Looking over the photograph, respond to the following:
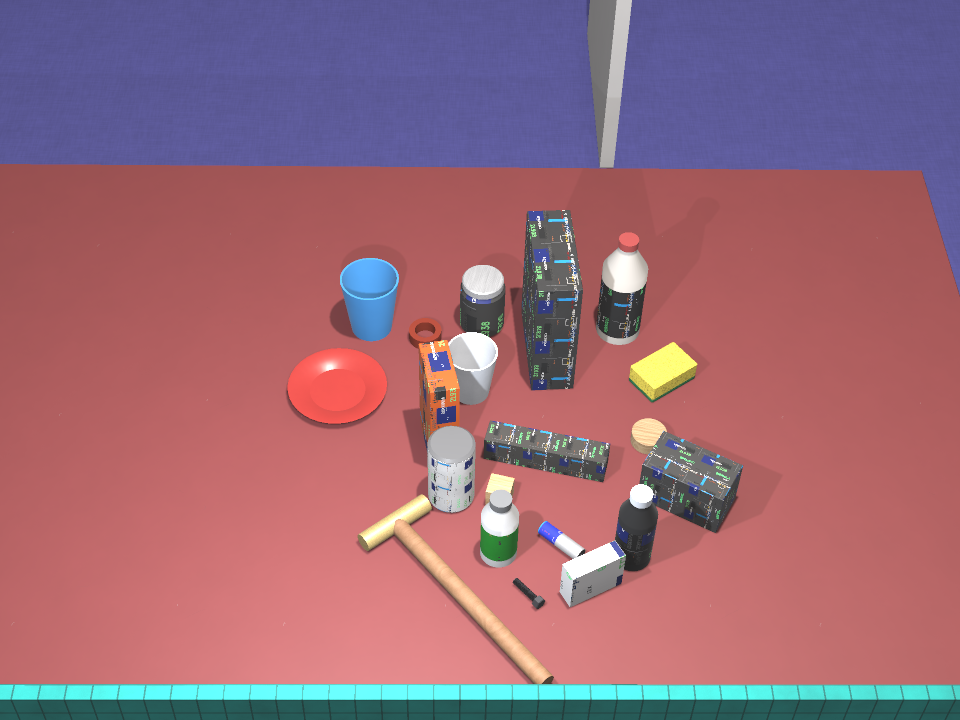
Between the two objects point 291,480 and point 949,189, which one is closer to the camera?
point 291,480

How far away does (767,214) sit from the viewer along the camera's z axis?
2564mm

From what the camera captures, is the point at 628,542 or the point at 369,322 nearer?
the point at 628,542

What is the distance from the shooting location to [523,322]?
2.373m

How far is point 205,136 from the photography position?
12.568ft

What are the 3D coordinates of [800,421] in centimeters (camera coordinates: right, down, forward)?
(48.1, 9.2, 226.4)

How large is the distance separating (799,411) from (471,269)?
542 millimetres

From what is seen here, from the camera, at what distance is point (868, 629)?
2027mm

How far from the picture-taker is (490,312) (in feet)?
7.603

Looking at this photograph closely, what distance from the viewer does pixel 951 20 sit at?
4.215 metres

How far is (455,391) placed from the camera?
207.2cm

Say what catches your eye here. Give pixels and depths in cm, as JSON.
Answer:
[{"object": "box", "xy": [691, 481], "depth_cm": 208.7}, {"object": "hammer", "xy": [452, 583], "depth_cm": 203.4}]

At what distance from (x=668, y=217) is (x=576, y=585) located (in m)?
0.794

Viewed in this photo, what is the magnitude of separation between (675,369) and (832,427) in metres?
0.248

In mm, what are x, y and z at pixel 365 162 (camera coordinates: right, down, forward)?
(-286, -494, 3776)

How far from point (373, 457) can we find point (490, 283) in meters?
0.325

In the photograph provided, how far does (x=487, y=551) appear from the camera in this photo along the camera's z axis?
2.062 metres

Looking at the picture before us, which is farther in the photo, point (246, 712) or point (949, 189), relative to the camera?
point (949, 189)
